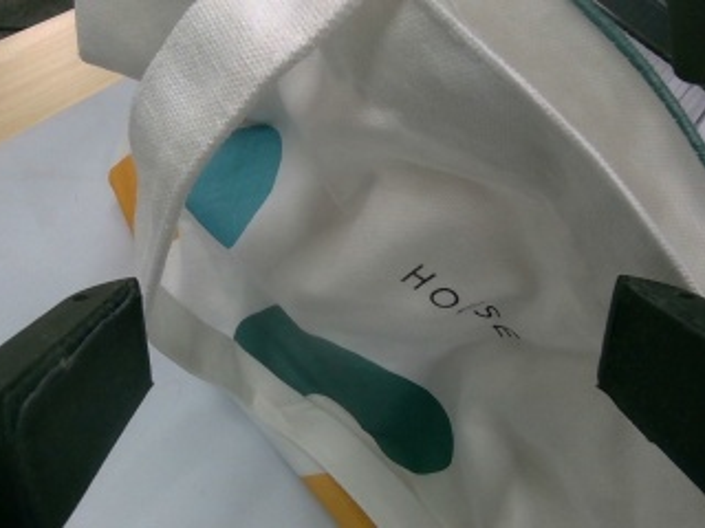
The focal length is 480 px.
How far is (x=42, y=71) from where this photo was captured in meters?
0.34

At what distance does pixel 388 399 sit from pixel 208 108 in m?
0.16

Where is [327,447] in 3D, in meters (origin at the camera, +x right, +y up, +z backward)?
(-0.013, -0.092, -0.238)

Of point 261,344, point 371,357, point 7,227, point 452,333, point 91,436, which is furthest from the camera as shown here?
point 7,227

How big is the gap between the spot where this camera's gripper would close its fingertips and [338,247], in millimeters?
48

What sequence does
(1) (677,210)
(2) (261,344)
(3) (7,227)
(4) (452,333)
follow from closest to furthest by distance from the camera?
(1) (677,210) < (4) (452,333) < (2) (261,344) < (3) (7,227)

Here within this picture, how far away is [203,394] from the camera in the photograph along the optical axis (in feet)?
0.86

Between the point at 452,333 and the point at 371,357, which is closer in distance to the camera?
the point at 452,333

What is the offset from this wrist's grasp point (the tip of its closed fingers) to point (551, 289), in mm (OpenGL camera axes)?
(49, 0, -16)

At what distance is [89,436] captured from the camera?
2.67 inches

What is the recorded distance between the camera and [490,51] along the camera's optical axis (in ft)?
0.28

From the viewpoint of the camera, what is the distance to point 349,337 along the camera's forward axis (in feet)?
0.61

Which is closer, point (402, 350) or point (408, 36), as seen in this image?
point (408, 36)

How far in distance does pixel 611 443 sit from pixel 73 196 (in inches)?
12.10

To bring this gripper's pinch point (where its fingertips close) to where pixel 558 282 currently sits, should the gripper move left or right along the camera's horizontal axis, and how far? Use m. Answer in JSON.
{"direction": "right", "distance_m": 0.048}

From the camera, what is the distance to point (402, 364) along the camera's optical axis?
19.8 centimetres

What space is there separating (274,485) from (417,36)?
23.4 centimetres

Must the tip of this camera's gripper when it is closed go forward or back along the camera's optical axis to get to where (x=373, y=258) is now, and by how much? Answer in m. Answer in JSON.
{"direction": "forward", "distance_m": 0.037}

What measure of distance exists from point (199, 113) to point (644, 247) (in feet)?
0.30

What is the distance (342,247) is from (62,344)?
102 millimetres

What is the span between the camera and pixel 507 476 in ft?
0.63

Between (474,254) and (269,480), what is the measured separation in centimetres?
18.3

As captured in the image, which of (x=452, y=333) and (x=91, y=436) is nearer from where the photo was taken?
(x=91, y=436)

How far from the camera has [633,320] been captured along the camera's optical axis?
85mm

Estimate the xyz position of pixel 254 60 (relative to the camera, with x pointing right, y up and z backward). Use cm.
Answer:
(-1.8, 3.8, -8.7)

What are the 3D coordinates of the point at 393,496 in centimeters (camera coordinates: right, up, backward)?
(1.9, -10.9, -22.4)

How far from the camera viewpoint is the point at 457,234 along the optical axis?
0.14 m
